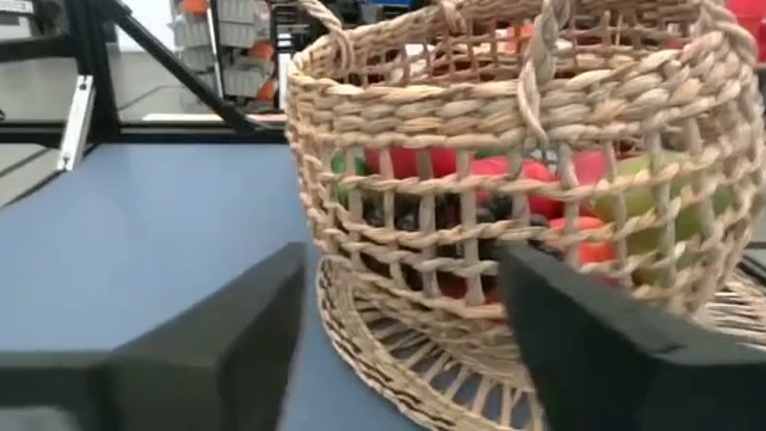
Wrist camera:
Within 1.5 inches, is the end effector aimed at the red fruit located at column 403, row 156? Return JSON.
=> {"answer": true}
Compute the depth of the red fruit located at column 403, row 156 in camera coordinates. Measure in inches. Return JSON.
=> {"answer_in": 9.4}
